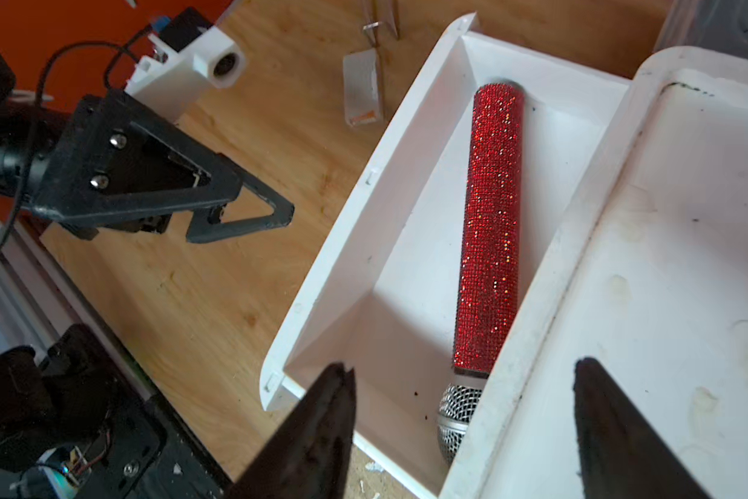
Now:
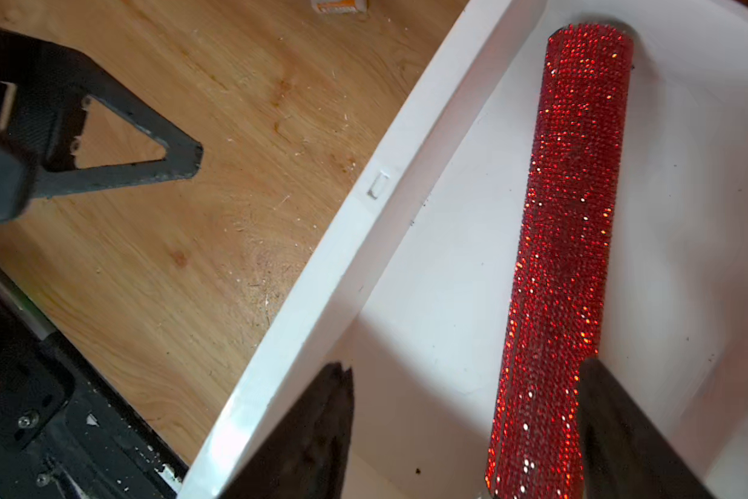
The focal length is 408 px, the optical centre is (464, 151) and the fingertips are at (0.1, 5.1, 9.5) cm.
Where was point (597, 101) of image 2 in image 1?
[501, 123]
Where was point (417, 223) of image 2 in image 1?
[407, 226]
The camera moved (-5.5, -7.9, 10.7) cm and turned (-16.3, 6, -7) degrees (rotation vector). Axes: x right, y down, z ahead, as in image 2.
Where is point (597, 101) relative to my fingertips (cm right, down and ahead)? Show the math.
Match in image 1: (501, 123)
Lens distortion: small
Without the rotation = (501, 123) rotated by (16.3, -6, 7) degrees = (470, 4)
Shift in x = 470 − 597 = -127 px
Pixels from centre = 470 − 464 = 6 px
Depth = (focal length × move right − pixels from centre × move ahead) ÷ shift = (408 × (-5.5) − 6 × 10.7) ÷ (-127) = (-2244 − 64.2) ÷ (-127) = -2308.2 ÷ (-127) = 18.2 cm
Right of the camera = (x − centre x) × depth ÷ focal length = (597 − 464) × 18.2 ÷ 408 = 5.9 cm
Down from the camera = (y − centre y) × depth ÷ focal length = (101 − 151) × 18.2 ÷ 408 = -2.2 cm
Offset = (right, down, depth) − fingertips = (5.9, -2.2, 18.2) − (0.1, 5.1, 9.5) = (5.8, -7.3, 8.7) cm
Between the fingers? no
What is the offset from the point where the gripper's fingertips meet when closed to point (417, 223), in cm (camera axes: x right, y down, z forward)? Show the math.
Match in image 1: (407, 226)
Lens distortion: small
Without the rotation = (407, 226) rotated by (16.3, -6, 7) degrees = (361, 99)
Shift in y = 99 − 223 = -124 px
Pixels from centre = 99 − 151 = -52 px
Depth = (focal length × move down − pixels from centre × move ahead) ÷ shift = (408 × (-7.9) − (-52) × 10.7) ÷ (-124) = (-3223.2 − (-556.4)) ÷ (-124) = -2666.8 ÷ (-124) = 21.5 cm
Right of the camera ≈ -2.5 cm
Down from the camera ≈ 3.5 cm
Offset = (right, down, depth) − fingertips = (-2.5, 3.5, 21.5) − (0.1, 5.1, 9.5) = (-2.6, -1.6, 12.0) cm
Between the fingers? no
